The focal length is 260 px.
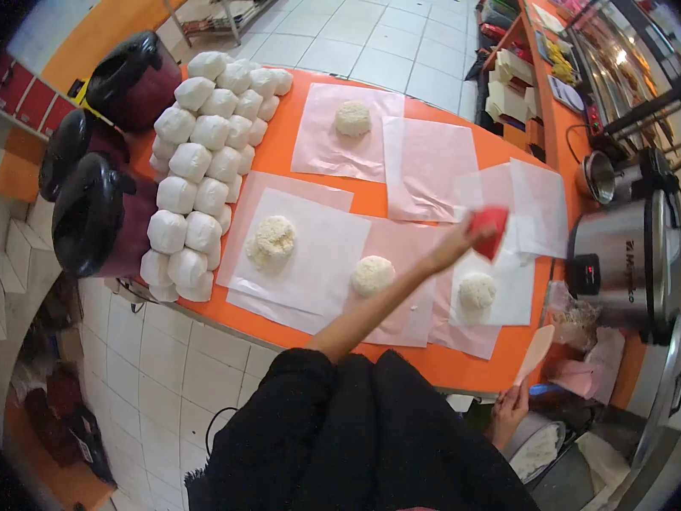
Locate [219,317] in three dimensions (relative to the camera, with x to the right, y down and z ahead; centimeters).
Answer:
(-27.9, 14.1, 54.4)

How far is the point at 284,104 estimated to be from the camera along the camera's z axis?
0.560 meters

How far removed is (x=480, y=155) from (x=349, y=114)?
0.351 metres

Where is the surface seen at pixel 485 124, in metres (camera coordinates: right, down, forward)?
(0.959, -0.881, 1.392)

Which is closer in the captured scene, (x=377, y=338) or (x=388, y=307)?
(x=388, y=307)

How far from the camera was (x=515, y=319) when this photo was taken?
0.539 meters

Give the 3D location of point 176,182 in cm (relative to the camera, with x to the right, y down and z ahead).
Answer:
(-30.4, -13.3, 40.1)

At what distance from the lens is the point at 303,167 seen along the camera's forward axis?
560mm

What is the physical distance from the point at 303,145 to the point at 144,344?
1.673 meters

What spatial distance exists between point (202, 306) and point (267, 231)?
239 millimetres

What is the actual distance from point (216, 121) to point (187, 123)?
0.059 m

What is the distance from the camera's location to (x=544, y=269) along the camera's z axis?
55.4 centimetres

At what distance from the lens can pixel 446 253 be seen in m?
0.364

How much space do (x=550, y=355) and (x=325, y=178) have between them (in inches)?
29.56

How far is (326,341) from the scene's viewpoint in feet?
1.176

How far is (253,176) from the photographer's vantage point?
55.5 centimetres

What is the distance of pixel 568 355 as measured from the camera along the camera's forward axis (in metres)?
0.465

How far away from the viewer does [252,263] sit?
54.4 cm

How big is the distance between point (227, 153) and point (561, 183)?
943mm

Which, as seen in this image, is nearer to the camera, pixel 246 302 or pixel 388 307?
pixel 388 307
